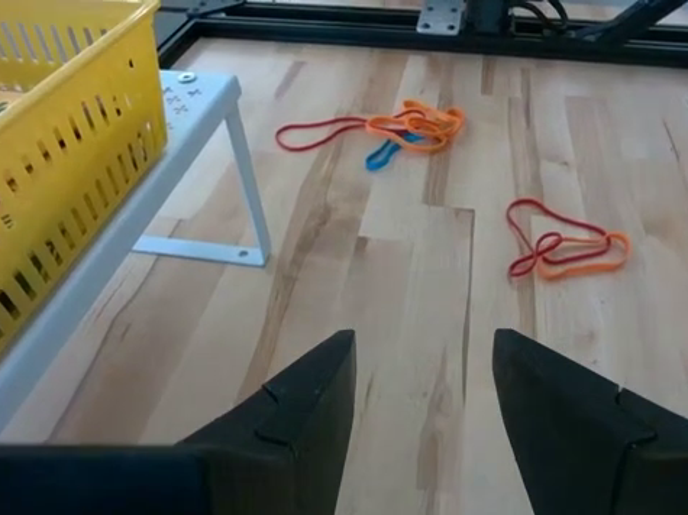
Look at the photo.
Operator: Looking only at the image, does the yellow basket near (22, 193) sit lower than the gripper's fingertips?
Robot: No
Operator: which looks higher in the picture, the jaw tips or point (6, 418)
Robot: The jaw tips
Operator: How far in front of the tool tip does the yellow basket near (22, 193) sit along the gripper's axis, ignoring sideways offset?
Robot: 2.9 centimetres
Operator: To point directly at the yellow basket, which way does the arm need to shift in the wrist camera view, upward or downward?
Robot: Up
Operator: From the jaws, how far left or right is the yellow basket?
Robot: Left: 11.0 centimetres
